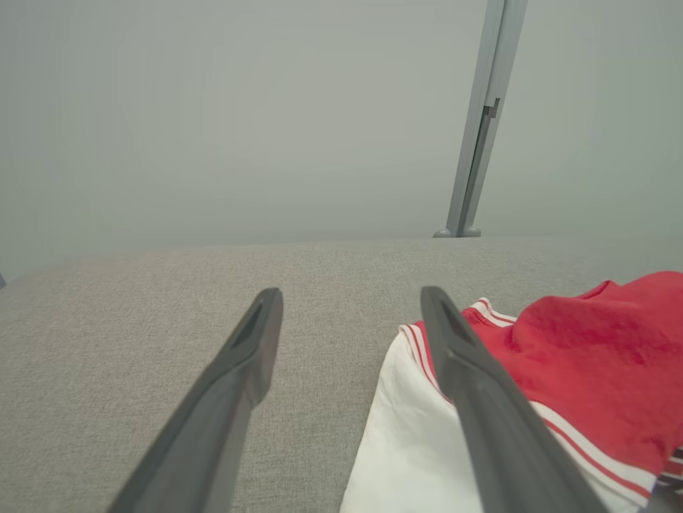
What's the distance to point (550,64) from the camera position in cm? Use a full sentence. Seen from the camera, point (550,64) lies at a depth of 61cm.
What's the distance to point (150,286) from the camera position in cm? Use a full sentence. Seen from the camera, point (150,286) lies at a depth of 36cm.
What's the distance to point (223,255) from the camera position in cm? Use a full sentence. Seen from the camera, point (223,255) lies at a depth of 41cm.
